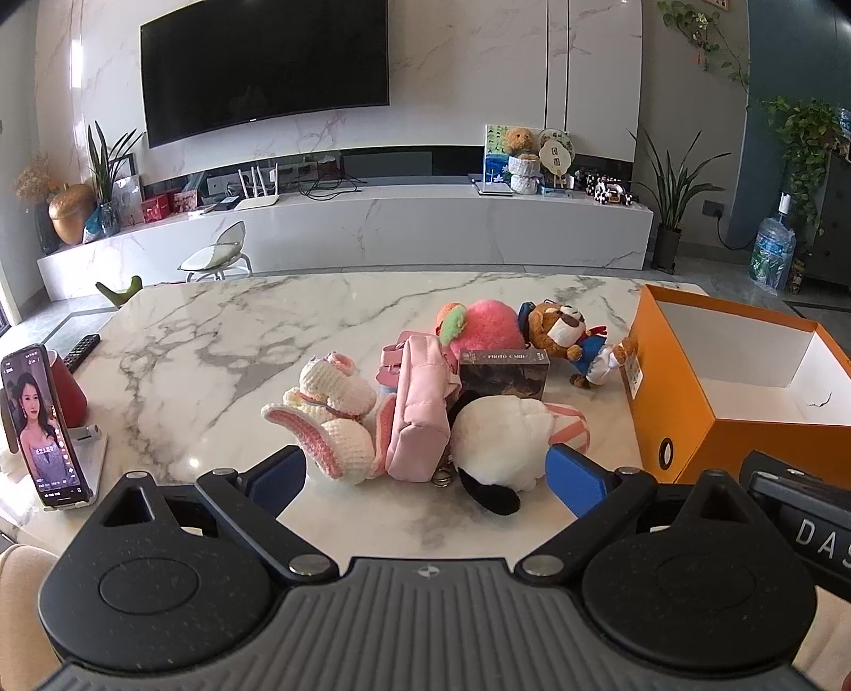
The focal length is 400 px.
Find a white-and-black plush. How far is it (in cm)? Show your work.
Pixel: (500, 447)
Endpoints: (460, 480), (551, 403)
Size in pixels = sqrt((551 - 460)^2 + (480 - 403)^2) = 119 px
Physical size ≈ 9.1 cm
Depth = focal length * physical size / size in pixels = 400 * 9.1 / 119 = 30.6 cm
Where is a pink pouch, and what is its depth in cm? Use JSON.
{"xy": [420, 410], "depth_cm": 27.7}
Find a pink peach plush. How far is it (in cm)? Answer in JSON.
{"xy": [487, 325], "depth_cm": 40.0}
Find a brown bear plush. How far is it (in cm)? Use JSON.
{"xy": [572, 335], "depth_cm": 38.5}
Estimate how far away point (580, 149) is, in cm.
156.7
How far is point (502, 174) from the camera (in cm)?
162.3
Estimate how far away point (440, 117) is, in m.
1.499
